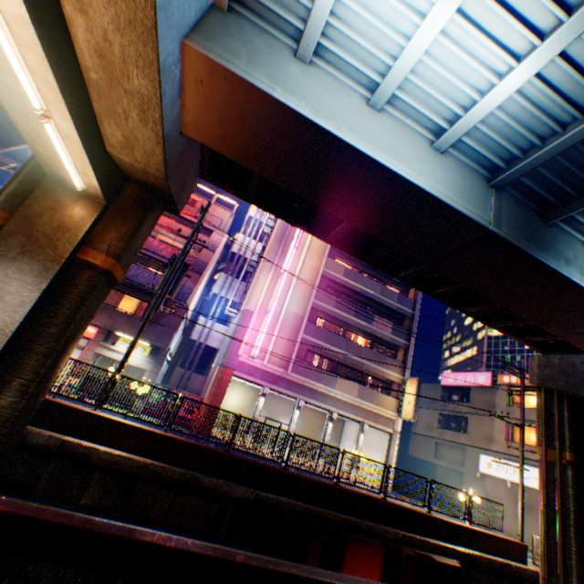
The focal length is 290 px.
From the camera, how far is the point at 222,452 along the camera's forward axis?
10.0 m

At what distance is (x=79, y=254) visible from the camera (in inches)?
307

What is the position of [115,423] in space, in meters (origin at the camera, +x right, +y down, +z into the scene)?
(-5.55, 4.15, 9.18)

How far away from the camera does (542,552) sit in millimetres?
11609

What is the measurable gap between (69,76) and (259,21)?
3636mm

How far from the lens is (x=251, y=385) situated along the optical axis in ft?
92.9

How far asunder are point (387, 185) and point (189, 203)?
26325mm

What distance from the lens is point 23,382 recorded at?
677 cm

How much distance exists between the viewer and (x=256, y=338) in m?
21.5

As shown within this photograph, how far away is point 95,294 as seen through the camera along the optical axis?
313 inches

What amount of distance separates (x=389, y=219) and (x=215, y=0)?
18.3 ft

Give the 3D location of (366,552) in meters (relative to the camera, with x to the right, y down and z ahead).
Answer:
(2.49, 8.73, 9.78)

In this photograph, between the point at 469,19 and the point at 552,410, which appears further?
the point at 552,410

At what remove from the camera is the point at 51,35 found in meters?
4.33

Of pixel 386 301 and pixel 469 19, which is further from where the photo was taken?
pixel 386 301

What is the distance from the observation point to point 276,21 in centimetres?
573

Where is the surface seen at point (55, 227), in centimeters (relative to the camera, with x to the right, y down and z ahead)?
(-607, -165, 748)

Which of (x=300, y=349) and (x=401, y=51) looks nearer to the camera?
(x=401, y=51)

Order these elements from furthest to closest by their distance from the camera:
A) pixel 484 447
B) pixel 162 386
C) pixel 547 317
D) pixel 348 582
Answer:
pixel 484 447
pixel 162 386
pixel 547 317
pixel 348 582

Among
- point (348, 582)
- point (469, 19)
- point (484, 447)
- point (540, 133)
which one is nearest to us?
point (348, 582)

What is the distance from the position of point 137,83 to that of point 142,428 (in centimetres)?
934

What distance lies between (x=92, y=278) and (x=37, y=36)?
17.2 ft

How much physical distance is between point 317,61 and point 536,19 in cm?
366
